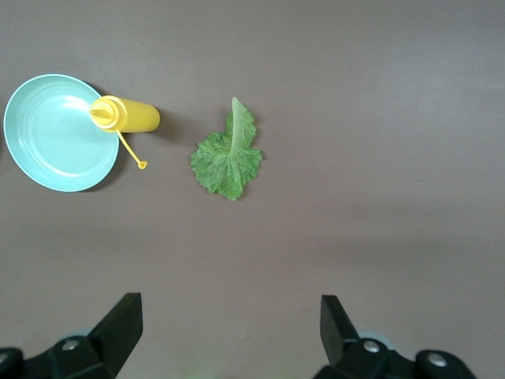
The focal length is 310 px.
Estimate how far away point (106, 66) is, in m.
0.519
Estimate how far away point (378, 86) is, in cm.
51.4
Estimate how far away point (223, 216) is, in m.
0.569
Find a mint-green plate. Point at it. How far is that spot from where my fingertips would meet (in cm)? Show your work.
Where the fingertips would meet: at (234, 302), depth ≈ 16.4 cm
Mint-green plate: at (57, 145), depth ≈ 54.4 cm
Ahead = object depth - fingertip depth = 54.4 - 16.4 = 38.0 cm
Right of the fingertips ≈ -34.4 cm
Down from the fingertips ≈ -14.1 cm
Distance = sqrt(ahead^2 + right^2 + down^2) = sqrt(38.0^2 + (-34.4)^2 + (-14.1)^2) = 53.2 cm
